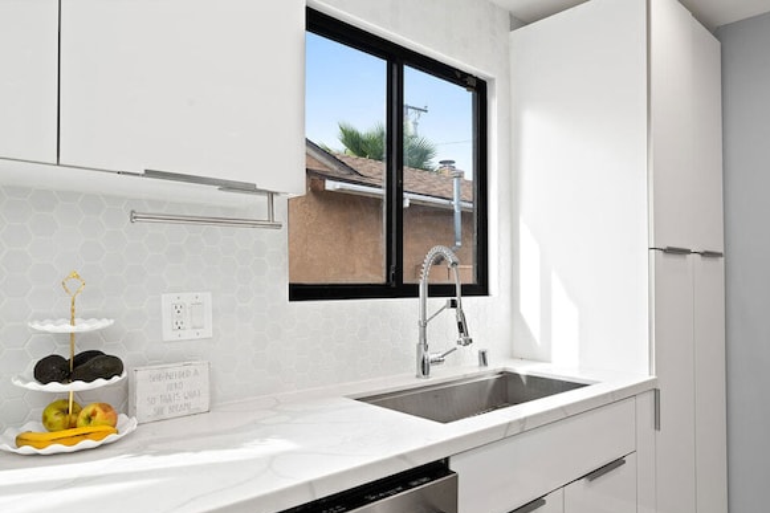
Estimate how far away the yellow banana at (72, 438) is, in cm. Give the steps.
Opposite edges: (15, 441), (116, 432)
Actual size: about 21.3 cm
Apparent size = sqrt((116 - 15)^2 + (441 - 432)^2) = 101 px
Focal length: about 530 px
Depth = focal length * actual size / apparent size = 530 * 21.3 / 101 = 111.8 cm
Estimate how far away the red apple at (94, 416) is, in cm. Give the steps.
Opposite edges: (77, 416), (118, 417)
Actual size: about 9.1 cm
Apparent size = sqrt((118 - 77)^2 + (417 - 416)^2) = 41 px
Depth = focal length * actual size / apparent size = 530 * 9.1 / 41 = 117.6 cm
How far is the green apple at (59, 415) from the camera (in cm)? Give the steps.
Opposite edges: (41, 415), (78, 415)
Actual size: about 8.2 cm
Apparent size = 78 - 41 = 37 px
Depth = focal length * actual size / apparent size = 530 * 8.2 / 37 = 117.5 cm
